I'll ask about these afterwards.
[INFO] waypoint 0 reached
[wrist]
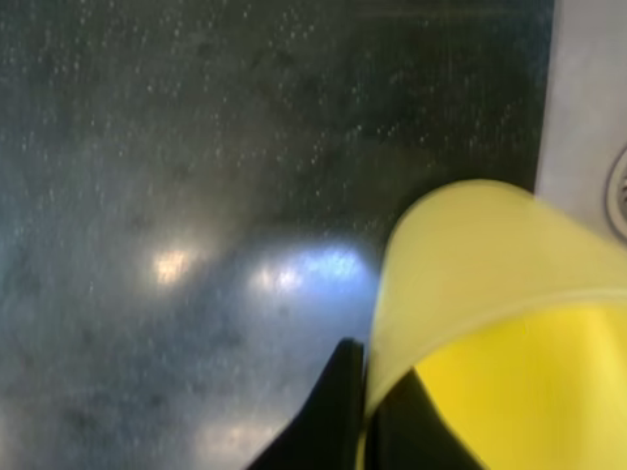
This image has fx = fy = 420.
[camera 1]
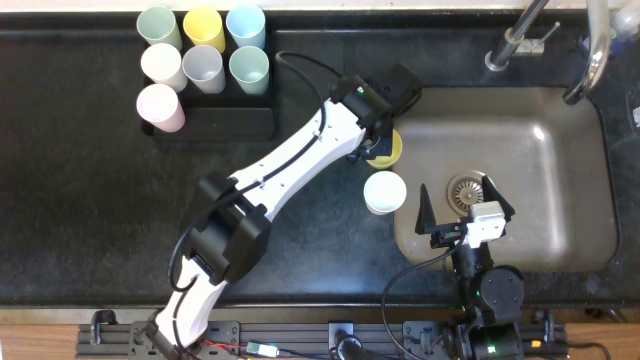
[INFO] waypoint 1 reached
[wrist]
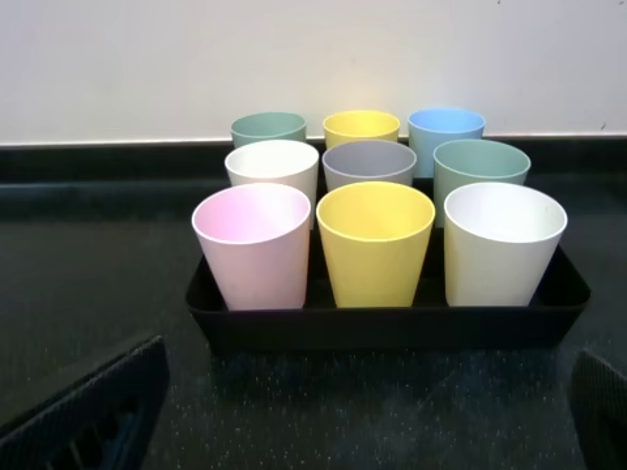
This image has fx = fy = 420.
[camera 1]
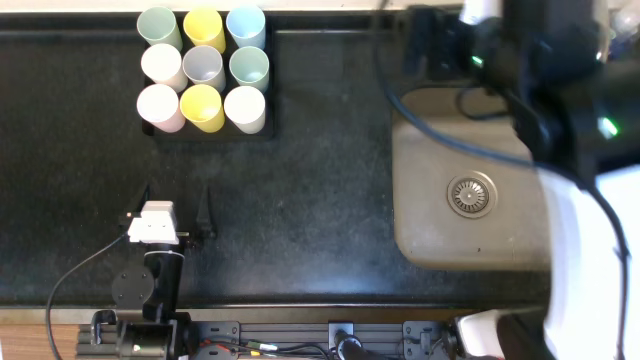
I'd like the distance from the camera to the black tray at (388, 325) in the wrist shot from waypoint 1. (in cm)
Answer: 27.2 centimetres from the camera.
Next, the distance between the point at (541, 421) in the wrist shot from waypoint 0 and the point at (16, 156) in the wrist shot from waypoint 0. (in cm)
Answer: I get 17.5 centimetres.
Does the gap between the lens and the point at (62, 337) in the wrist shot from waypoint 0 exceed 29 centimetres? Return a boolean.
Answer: False
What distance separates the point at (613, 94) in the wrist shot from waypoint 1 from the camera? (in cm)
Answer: The camera is 44.3 centimetres from the point at (613, 94) in the wrist shot from waypoint 1.
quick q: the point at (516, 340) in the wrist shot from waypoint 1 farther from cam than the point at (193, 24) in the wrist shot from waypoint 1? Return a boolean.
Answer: False
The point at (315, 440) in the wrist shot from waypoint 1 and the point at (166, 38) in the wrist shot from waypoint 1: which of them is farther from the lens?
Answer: The point at (166, 38) in the wrist shot from waypoint 1, I'd say.
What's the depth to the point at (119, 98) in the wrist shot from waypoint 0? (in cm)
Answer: Around 13.7 centimetres.
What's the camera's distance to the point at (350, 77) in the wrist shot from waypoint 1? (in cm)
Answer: 46.6 centimetres from the camera.
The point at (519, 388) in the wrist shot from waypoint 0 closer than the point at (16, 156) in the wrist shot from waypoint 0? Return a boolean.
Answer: True
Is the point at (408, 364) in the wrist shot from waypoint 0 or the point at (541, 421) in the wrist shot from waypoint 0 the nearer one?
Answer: The point at (408, 364) in the wrist shot from waypoint 0 is nearer.
